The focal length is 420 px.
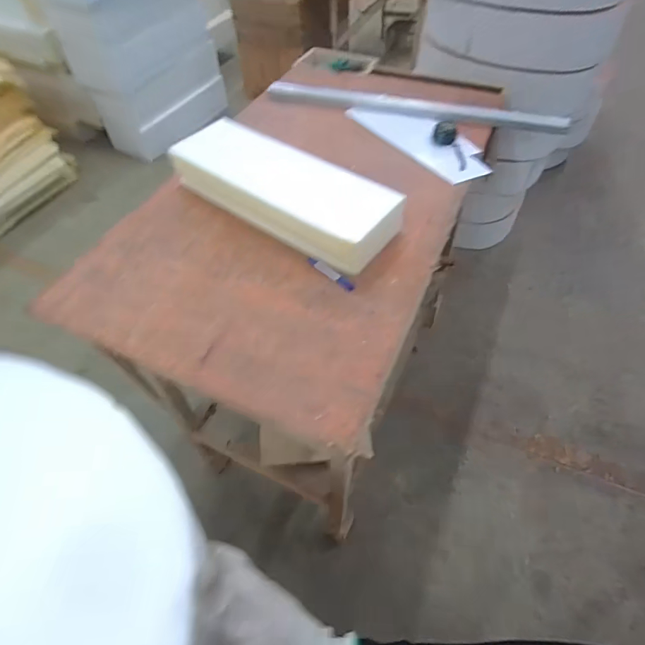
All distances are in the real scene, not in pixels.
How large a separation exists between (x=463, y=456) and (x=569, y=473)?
0.335 m

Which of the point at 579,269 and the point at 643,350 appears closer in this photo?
the point at 643,350

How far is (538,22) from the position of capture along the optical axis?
1434 mm

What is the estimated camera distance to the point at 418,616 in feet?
3.677

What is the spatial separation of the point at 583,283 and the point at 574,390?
69.9cm

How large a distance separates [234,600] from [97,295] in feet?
2.475

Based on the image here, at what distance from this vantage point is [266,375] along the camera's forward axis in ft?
2.534

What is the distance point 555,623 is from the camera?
1.096 metres

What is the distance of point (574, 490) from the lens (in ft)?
4.266

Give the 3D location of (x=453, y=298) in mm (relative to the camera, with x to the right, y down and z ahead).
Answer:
(513, -95, 1637)

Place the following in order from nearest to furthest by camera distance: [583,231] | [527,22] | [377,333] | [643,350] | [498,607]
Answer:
1. [377,333]
2. [498,607]
3. [527,22]
4. [643,350]
5. [583,231]

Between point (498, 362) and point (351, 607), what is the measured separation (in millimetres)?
991

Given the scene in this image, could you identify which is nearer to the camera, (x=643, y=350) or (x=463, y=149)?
(x=463, y=149)

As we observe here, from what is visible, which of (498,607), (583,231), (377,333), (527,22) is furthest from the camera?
(583,231)

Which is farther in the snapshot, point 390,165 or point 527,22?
point 527,22

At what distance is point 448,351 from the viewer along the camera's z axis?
5.412 ft

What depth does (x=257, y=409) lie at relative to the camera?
751 millimetres

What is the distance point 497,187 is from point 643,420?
1.046m

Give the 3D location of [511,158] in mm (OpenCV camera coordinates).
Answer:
(771, -670, 1708)

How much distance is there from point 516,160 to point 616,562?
4.733 feet

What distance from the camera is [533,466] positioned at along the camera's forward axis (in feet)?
4.391

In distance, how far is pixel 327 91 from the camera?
1.291 m

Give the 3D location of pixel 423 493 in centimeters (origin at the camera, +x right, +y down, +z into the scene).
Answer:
(30.5, 51.6, 126.0)
